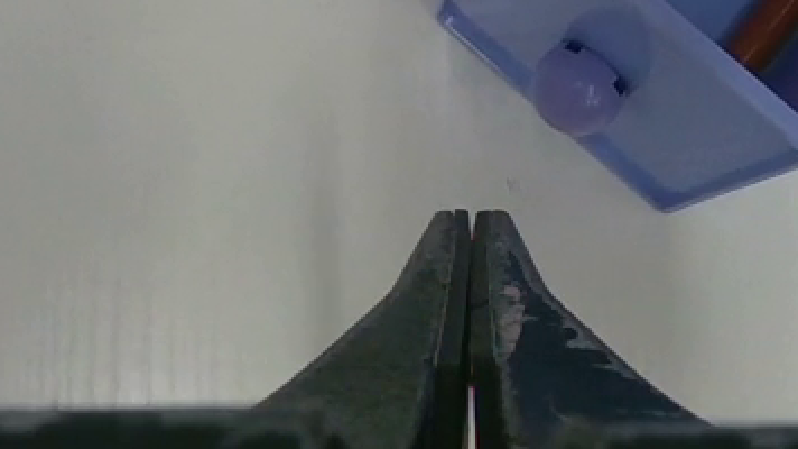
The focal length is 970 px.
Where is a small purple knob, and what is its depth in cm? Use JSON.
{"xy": [572, 86], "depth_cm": 19.4}
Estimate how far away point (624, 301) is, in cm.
22.5
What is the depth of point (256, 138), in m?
0.220
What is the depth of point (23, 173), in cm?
21.0
